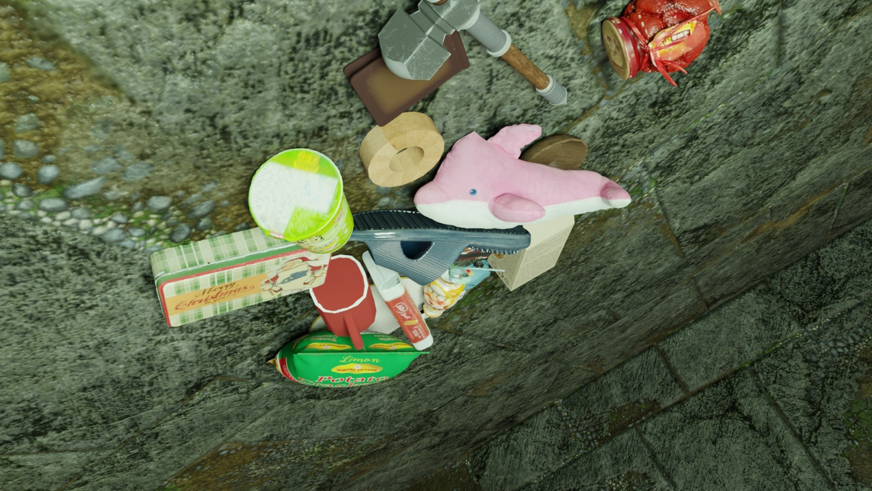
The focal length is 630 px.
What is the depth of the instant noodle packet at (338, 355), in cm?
99.1
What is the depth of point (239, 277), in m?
0.734
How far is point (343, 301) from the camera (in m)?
0.841
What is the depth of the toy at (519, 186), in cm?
77.6
